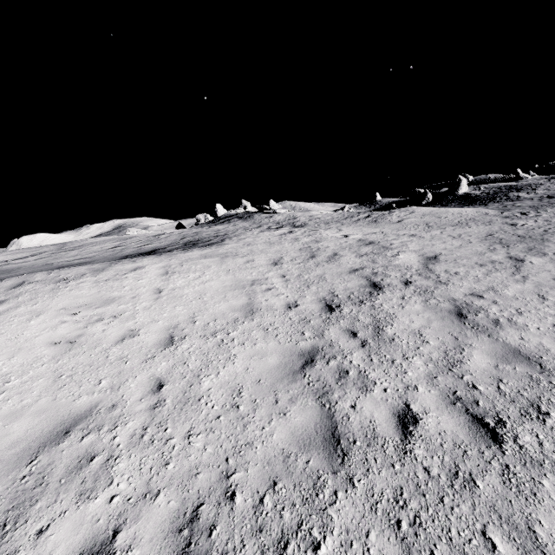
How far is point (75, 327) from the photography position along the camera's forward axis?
6.71 metres

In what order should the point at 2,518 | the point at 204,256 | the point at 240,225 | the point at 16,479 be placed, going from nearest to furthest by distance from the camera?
the point at 2,518 → the point at 16,479 → the point at 204,256 → the point at 240,225

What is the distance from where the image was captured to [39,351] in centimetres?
589

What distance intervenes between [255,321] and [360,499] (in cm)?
430

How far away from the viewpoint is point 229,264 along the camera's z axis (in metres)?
10.9

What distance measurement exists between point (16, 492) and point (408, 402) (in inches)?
215

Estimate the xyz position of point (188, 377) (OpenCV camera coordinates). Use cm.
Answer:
(-165, 186, 514)

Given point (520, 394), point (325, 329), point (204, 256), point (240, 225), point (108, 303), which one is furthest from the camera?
point (240, 225)

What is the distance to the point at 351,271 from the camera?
1028 centimetres

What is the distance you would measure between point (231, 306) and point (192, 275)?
2.92 m

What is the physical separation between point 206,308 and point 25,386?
3.85 metres

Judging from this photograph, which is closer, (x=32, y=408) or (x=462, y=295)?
(x=32, y=408)

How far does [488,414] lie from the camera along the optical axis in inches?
162

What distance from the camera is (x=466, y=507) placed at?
304 centimetres

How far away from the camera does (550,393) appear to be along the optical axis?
4.38 m

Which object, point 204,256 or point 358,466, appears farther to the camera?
point 204,256

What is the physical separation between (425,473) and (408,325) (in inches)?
141

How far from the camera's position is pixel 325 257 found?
12328 mm

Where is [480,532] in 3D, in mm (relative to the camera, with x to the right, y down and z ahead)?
(2078, 2601, 2836)

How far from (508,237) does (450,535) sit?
15504mm

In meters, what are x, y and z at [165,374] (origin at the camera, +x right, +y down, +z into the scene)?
(-2.12, 1.83, 5.24)

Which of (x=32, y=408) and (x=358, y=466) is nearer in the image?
(x=358, y=466)

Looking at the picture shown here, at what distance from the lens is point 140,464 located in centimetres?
374
